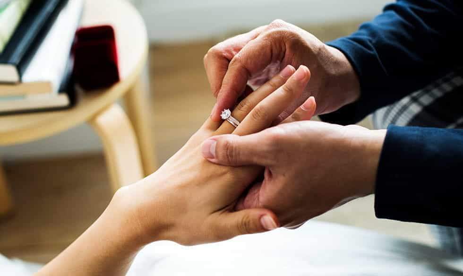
In reality, the red velvet ring box is forty-five millimetres wide.
The range from the camera to the red velvet ring box is seven hundred fifty-two millimetres.
In the real world, the longest dimension of the red velvet ring box is about sixty-five millimetres.
